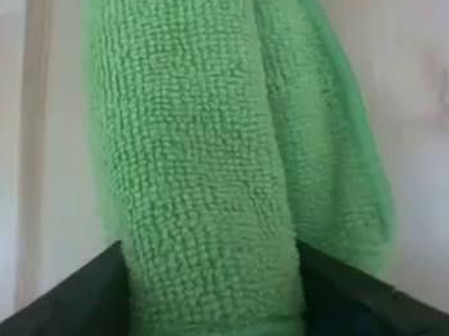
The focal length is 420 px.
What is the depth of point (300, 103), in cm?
10.8
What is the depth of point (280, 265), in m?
0.09
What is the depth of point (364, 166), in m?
0.11
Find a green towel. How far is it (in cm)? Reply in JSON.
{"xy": [239, 171], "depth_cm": 9.2}
